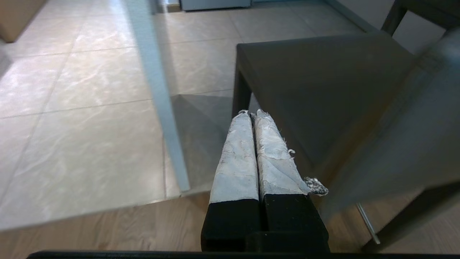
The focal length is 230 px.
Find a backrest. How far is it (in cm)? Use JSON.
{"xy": [403, 159], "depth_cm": 23.9}
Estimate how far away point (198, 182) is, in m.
0.964
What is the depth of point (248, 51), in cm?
54.7
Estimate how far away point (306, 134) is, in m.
0.381
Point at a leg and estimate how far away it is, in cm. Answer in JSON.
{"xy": [436, 199], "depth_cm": 50.2}
